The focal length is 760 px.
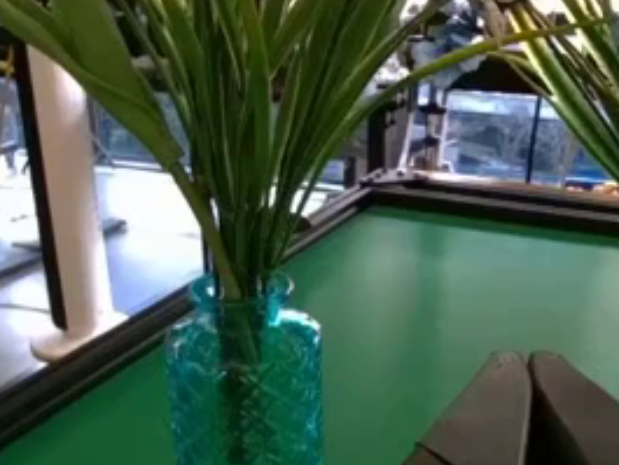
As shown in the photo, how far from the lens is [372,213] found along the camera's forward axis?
84.6 centimetres

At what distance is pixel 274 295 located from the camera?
0.286 meters

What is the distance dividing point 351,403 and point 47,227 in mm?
2284

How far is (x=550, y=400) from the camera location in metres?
0.084

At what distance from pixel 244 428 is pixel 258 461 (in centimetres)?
1.4

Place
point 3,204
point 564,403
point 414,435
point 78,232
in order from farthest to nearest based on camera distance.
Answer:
1. point 3,204
2. point 78,232
3. point 414,435
4. point 564,403

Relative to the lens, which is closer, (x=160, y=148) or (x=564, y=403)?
(x=564, y=403)

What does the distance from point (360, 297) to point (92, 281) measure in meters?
2.185

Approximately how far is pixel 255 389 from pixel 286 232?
0.058m

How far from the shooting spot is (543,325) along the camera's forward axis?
1.841ft

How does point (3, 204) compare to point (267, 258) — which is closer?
point (267, 258)

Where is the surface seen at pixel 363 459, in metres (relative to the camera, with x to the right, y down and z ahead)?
(0.030, 0.124, 0.413)

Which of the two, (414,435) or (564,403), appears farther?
(414,435)

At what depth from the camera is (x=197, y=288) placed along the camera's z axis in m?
0.292

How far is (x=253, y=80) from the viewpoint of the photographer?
24.4cm

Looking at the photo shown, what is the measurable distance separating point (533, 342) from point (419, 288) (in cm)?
13.0

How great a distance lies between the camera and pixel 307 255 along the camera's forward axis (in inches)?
28.45

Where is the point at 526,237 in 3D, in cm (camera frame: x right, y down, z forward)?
(22.7, 0.5, 76.8)

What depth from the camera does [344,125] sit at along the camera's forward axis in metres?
0.252

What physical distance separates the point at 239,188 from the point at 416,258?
468 mm

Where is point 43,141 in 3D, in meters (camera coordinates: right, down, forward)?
(-0.776, -0.270, 2.458)

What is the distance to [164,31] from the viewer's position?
25.2 centimetres

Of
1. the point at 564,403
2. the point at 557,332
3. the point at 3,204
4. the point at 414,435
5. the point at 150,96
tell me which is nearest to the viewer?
the point at 564,403
